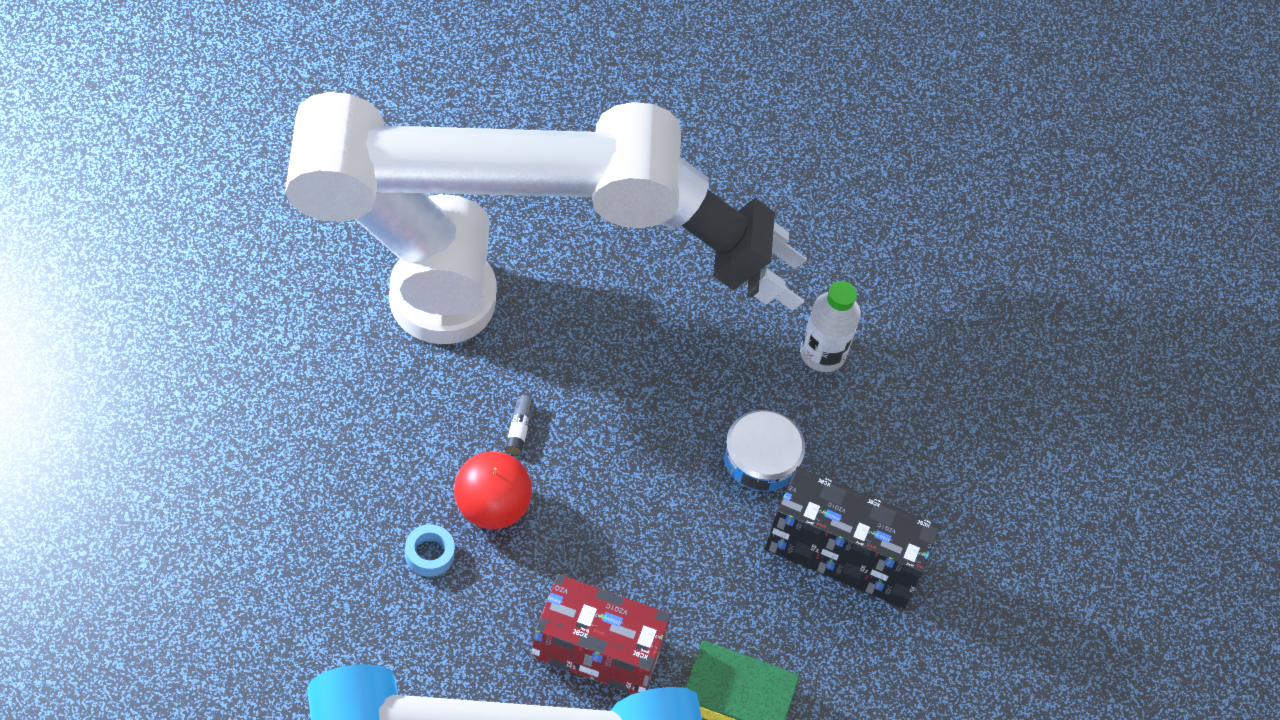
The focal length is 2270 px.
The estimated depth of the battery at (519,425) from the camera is 8.0ft.
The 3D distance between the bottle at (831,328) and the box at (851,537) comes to 0.8ft.
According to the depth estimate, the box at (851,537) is 7.6ft from the camera.
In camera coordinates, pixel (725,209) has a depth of 7.8ft.
